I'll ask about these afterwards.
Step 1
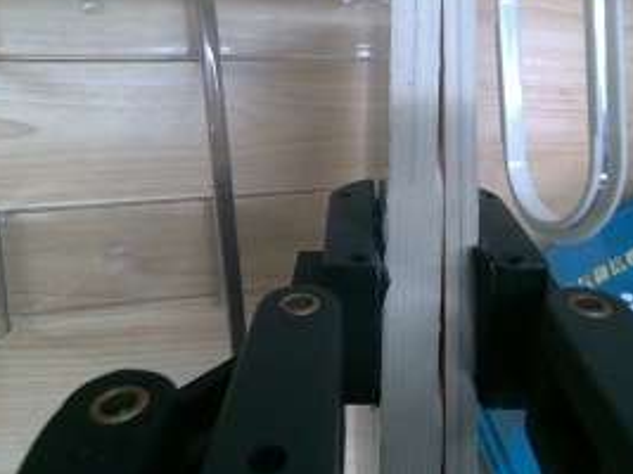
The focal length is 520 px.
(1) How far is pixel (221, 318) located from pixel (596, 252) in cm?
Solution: 16.7
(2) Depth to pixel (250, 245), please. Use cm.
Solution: 22.1
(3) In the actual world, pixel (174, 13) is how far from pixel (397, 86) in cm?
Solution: 15.3
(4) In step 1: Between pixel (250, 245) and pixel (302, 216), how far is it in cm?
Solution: 2.5
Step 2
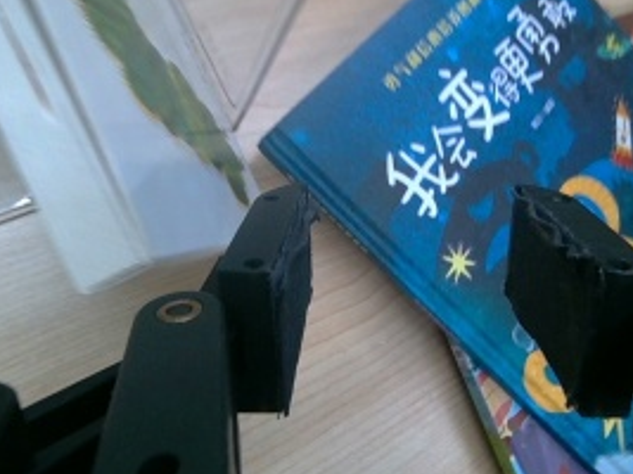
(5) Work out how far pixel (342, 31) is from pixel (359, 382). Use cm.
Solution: 17.6
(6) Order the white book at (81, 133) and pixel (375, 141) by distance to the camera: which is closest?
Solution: white book at (81, 133)
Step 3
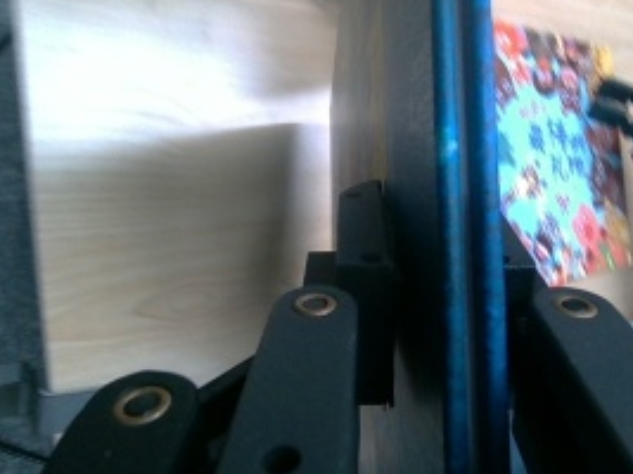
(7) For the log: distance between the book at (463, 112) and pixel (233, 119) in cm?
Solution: 29.7
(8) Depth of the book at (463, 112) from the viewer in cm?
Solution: 6.9
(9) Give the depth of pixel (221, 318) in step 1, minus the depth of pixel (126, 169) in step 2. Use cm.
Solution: 11.1
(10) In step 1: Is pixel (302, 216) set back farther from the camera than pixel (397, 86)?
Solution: Yes
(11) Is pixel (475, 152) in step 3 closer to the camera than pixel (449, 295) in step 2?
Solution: Yes
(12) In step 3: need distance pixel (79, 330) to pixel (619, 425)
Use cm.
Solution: 30.0
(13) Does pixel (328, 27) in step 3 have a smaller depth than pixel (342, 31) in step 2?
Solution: No
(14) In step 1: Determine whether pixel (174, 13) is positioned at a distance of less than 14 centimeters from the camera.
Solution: No
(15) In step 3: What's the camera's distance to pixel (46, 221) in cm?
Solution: 29.4
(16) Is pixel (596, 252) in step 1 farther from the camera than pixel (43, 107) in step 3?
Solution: No
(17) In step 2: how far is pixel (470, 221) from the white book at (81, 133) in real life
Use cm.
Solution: 17.7
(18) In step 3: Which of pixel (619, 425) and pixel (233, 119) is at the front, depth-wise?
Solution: pixel (619, 425)
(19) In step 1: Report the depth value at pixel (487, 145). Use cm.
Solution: 23.6
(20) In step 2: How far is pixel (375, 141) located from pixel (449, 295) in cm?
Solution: 7.6
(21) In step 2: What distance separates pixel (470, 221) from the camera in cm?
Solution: 23.6
